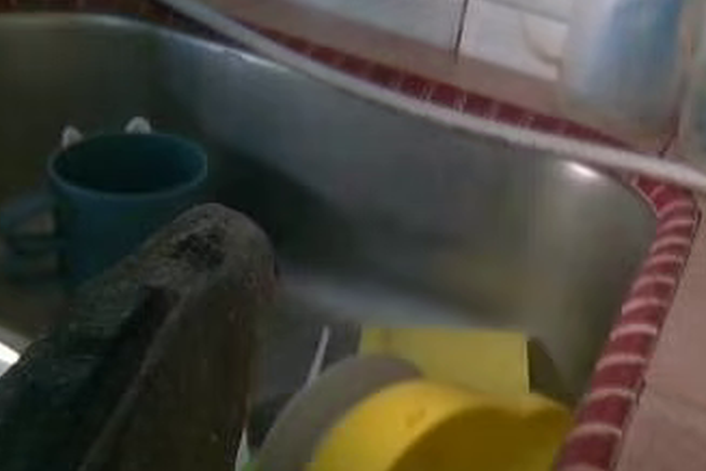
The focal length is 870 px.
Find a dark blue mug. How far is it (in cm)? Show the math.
Pixel: (87, 197)
Endpoints: (6, 264), (182, 138)
Span in pixels = √((182 − 6)² + (264 − 138)²) = 216 px
Actual span ≈ 11.4 cm
Depth = focal length × actual span / span in pixels = 870 × 11.4 / 216 = 45.9 cm
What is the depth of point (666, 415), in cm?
25.8
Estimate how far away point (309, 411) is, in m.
0.350
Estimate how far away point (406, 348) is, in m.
0.483
